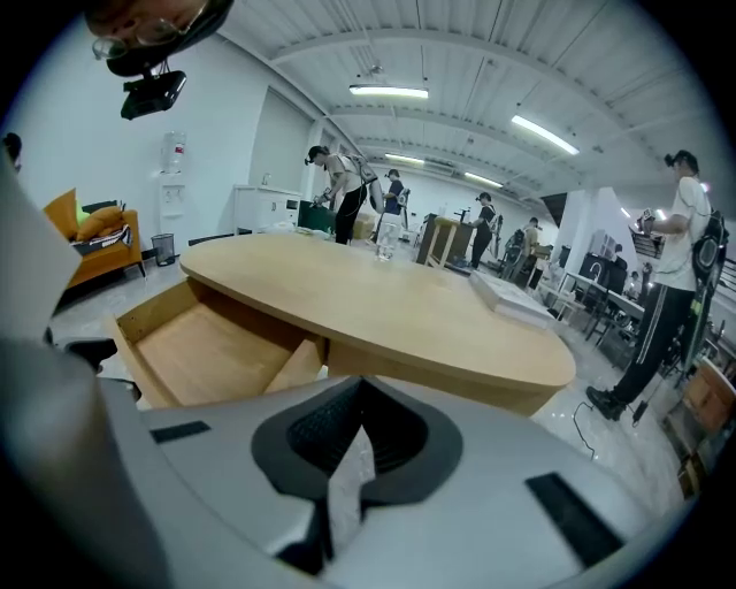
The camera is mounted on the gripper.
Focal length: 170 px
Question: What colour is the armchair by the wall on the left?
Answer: Orange

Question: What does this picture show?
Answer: A fisheye view from a gripper shows a rounded wooden table with an open drawer in a bright, white-walled room where several people are standing and working.

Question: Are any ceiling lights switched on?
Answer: Yes, several ceiling lights are on.

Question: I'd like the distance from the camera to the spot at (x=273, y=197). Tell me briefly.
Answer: The camera depth at the spot at (x=273, y=197) is 6.9 ft.

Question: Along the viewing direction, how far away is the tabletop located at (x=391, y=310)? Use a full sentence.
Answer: The tabletop located at (x=391, y=310) lies at roughly 0.8 ft from the camera.

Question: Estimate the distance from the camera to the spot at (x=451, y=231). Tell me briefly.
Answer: The spot at (x=451, y=231) is at a depth of 2.9 ft.

